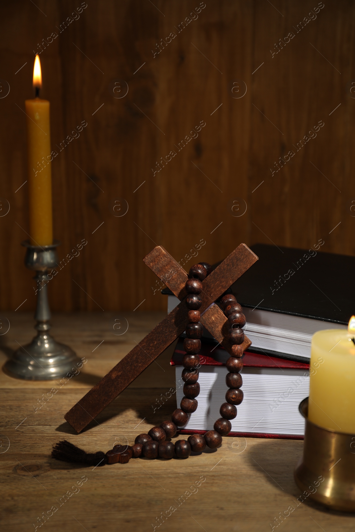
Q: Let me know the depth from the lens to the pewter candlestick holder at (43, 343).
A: about 71.7 cm
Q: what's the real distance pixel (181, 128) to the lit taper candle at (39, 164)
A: about 21.3 cm
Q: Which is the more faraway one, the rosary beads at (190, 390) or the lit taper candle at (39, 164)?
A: the lit taper candle
